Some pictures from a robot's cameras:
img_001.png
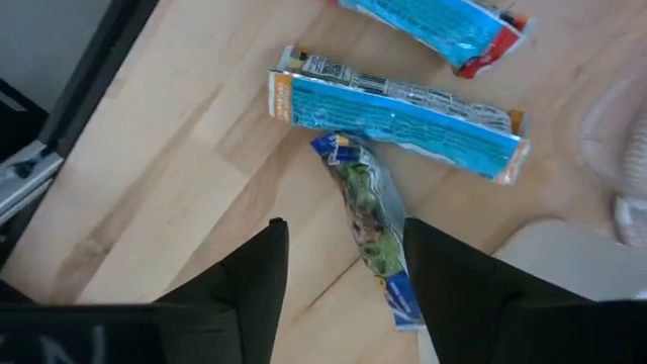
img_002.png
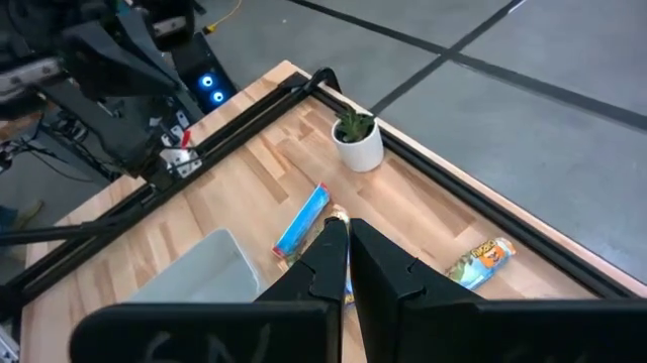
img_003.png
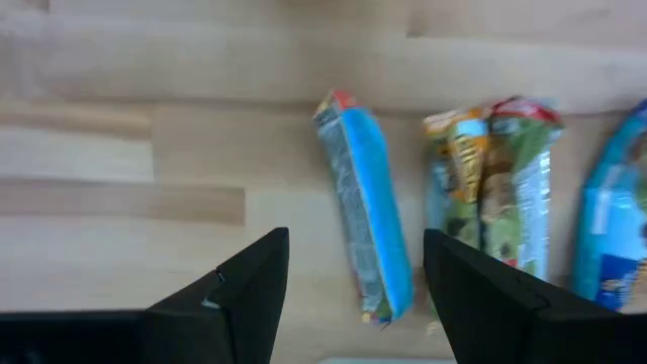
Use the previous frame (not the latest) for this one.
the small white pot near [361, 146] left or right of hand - right
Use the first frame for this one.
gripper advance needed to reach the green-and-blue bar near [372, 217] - 6cm
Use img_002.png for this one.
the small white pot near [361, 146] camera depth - 52cm
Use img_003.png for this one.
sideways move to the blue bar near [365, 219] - right by 1cm
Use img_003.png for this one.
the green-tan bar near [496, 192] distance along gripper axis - 6cm
